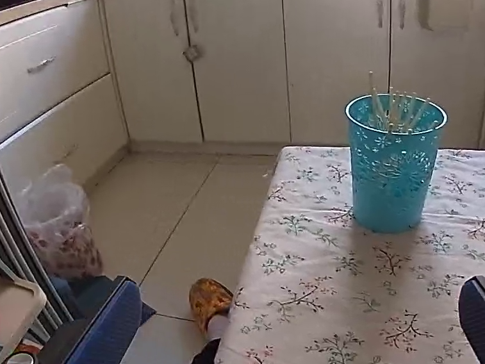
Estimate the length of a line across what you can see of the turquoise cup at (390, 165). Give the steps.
Actual span ≈ 10.6 cm
Endpoints: (351, 161), (432, 170)
Span in pixels = √((432 − 351)² + (170 − 161)²) = 81 px
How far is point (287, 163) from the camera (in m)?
0.703
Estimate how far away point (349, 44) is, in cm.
133.0
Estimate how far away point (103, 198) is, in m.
1.418
